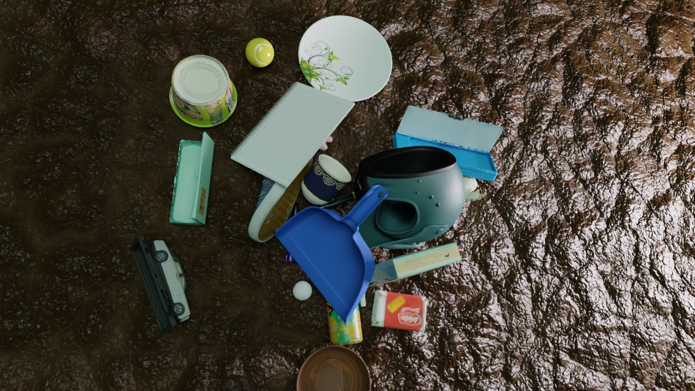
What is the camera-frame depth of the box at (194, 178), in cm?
103.7
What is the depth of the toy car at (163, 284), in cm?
98.9
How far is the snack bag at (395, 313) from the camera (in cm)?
108.0
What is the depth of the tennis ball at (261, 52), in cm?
115.2
